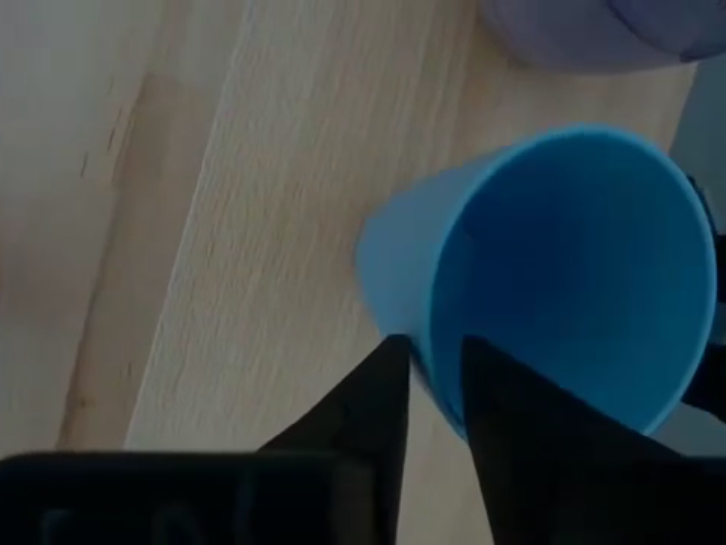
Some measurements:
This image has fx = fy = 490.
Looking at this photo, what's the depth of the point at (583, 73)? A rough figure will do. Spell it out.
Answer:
One hundred eighty-four millimetres
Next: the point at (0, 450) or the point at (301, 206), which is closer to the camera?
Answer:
The point at (301, 206)
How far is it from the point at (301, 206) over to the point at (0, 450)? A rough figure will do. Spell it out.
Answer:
Two hundred seventy millimetres
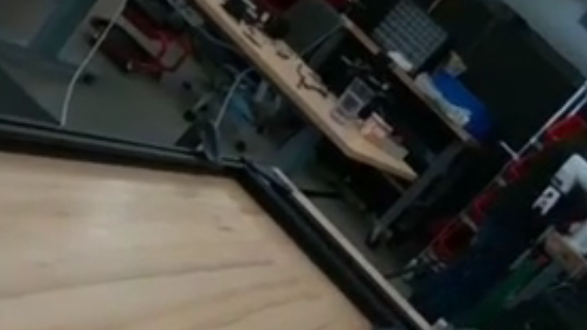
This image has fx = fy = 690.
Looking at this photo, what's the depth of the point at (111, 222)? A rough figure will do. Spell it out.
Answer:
Five hundred forty-nine millimetres
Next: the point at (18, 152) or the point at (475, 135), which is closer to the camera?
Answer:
The point at (18, 152)
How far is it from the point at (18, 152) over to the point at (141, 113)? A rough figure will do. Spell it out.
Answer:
Three thousand thirty-nine millimetres
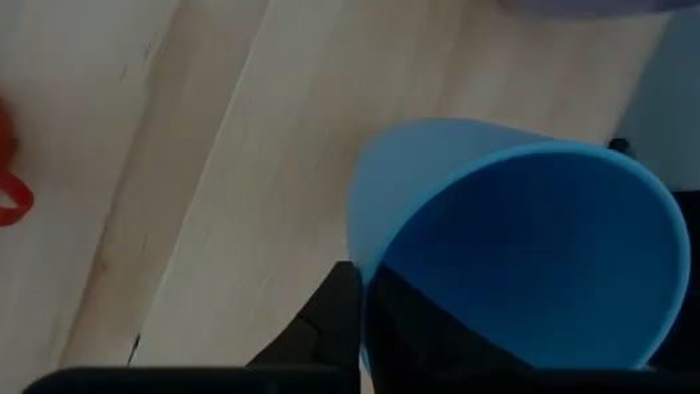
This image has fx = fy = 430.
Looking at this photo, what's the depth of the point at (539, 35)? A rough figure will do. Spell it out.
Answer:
Two hundred thirty-seven millimetres
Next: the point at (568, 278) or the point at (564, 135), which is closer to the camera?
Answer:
The point at (568, 278)
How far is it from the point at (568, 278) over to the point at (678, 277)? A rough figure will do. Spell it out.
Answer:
Thirty millimetres
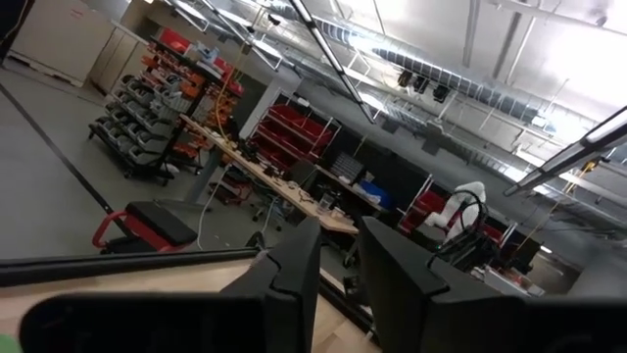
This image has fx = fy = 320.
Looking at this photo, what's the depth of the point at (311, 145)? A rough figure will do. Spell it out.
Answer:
Four thousand nine hundred twenty-seven millimetres
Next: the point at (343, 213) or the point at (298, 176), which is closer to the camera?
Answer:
The point at (343, 213)
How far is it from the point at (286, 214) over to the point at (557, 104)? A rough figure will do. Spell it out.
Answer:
Three thousand eighty-two millimetres
